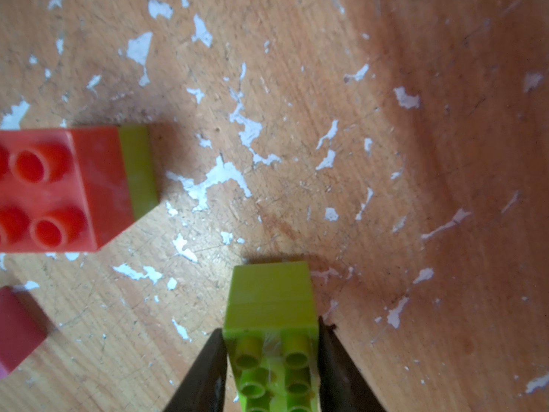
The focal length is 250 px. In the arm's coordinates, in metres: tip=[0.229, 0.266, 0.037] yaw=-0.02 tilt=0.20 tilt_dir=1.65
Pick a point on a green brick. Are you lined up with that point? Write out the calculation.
Green brick: at (270, 297)
Spot straight below the gripper: (274, 342)
Gap right in the picture ≈ -0.001 m
Gap up in the picture ≈ 0.018 m
Picture right, in the arm's axes = (cos(yaw), sin(yaw)) = (cos(-0.02), sin(-0.02)) = (1.000, -0.020)
Picture up, in the arm's axes = (-sin(yaw), cos(yaw)) = (0.020, 1.000)
Move = gap right × picture right + gap up × picture up = -0.001 × (1.000, -0.020) + 0.018 × (0.020, 1.000) = (-0.001, 0.018) m
Goal = tip + move = (0.229, 0.266) + (-0.001, 0.018) = (0.228, 0.284) m
Length of the move = √((-0.001)² + 0.018²) = 0.018 m
Lined up (within 0.02 m)? 0.018 < 0.02, so yes
